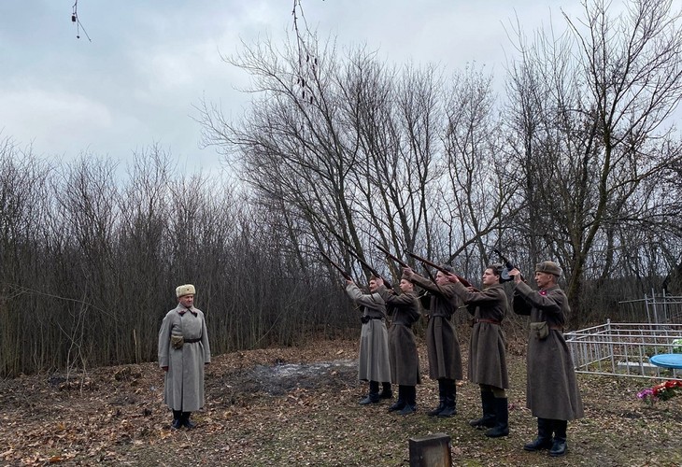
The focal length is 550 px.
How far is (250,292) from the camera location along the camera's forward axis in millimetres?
14227

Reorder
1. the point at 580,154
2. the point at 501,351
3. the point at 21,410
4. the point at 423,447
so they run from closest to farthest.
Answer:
the point at 423,447 → the point at 501,351 → the point at 21,410 → the point at 580,154

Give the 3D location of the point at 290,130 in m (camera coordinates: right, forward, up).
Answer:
(-1.37, 14.88, 2.78)

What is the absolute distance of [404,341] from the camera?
6.78 m

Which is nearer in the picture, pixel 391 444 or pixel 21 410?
pixel 391 444

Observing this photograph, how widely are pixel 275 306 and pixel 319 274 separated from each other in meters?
1.96

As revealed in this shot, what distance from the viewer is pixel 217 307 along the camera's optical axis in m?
13.3

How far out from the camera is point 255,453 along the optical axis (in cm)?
555

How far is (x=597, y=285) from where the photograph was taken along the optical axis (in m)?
16.6

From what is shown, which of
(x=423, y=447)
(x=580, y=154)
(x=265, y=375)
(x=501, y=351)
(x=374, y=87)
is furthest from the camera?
(x=374, y=87)

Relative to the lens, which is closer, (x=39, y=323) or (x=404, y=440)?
(x=404, y=440)

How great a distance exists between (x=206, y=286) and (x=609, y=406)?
9041mm

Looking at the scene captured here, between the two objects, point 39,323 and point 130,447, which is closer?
point 130,447

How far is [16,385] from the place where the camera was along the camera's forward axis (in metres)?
9.71

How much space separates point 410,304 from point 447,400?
3.98 ft

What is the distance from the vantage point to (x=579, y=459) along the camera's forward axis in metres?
4.81

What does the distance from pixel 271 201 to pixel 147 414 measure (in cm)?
825

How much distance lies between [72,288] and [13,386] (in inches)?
94.0

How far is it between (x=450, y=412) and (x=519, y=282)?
7.36 ft

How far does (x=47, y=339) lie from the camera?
36.0ft

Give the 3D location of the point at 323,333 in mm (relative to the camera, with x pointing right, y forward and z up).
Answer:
(-502, 16016, -2915)

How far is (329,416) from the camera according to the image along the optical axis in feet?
22.9

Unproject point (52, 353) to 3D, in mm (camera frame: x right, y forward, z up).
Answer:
(-5782, 11070, -2409)
